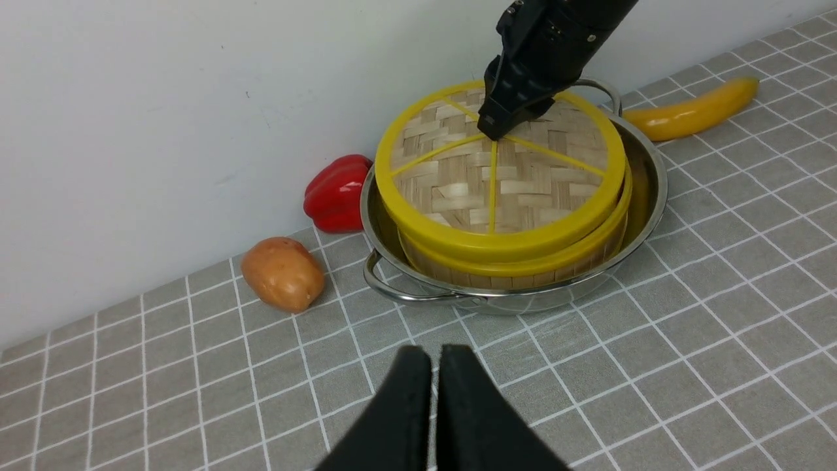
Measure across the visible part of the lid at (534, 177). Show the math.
Actual span ≈ 21.3 cm
Edge pixels: (376, 158), (620, 188)
Span in pixels = √((620 - 376)² + (188 - 158)²) = 246 px
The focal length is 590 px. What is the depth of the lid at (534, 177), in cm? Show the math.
Distance = focal length · actual span / span in pixels = 590 · 21.3 / 246 = 51.1 cm
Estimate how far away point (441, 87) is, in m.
0.610
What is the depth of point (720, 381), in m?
0.454
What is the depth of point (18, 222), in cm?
52.1
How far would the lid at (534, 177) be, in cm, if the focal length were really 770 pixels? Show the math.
Distance = focal length · actual span / span in pixels = 770 · 21.3 / 246 = 66.7 cm
